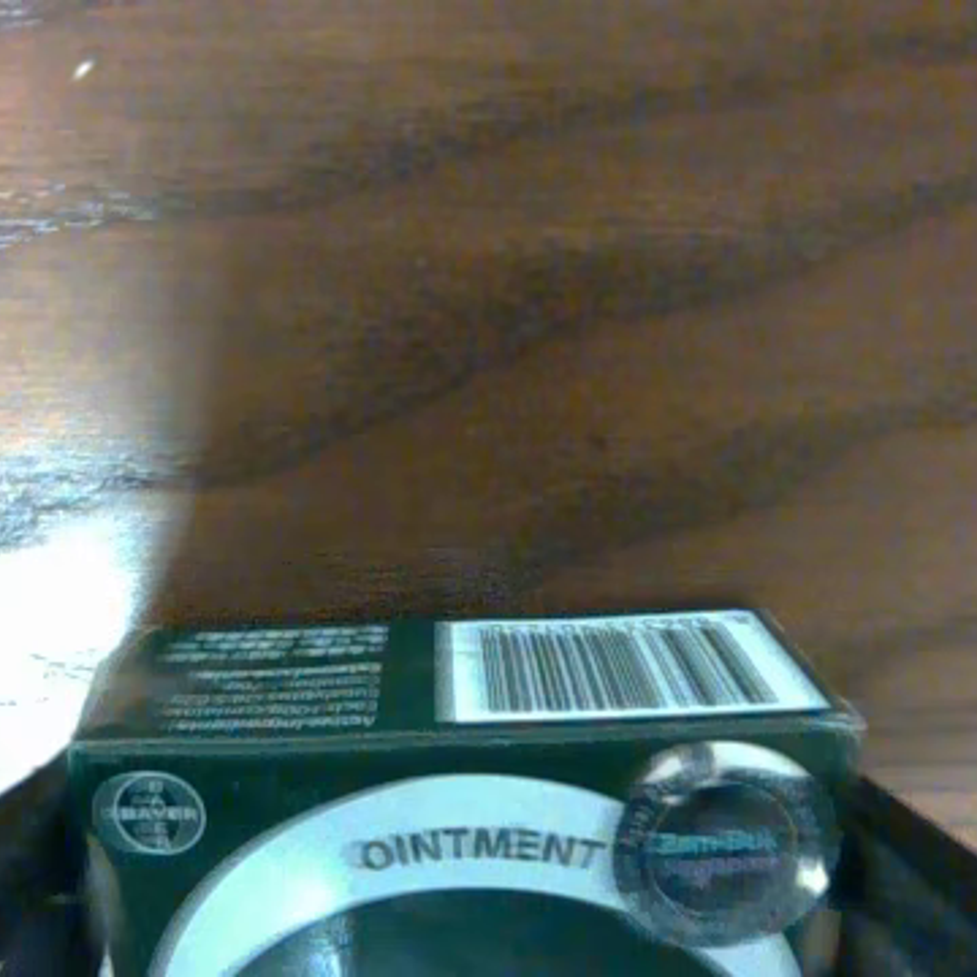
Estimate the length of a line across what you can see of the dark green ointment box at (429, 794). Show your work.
Real size ≈ 6.2 cm
Edges: (71, 797), (839, 791)
Size in pixels = √((839 − 71)² + (797 − 791)²) = 768 px
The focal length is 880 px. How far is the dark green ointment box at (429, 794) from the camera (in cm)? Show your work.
Depth = focal length × real size / size in pixels = 880 × 6.2 / 768 = 7.1 cm
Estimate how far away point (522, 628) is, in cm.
8.7
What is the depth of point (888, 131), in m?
0.077
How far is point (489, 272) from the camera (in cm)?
8.1
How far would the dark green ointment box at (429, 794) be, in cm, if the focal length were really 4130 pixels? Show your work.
Depth = focal length × real size / size in pixels = 4130 × 6.2 / 768 = 33.3 cm
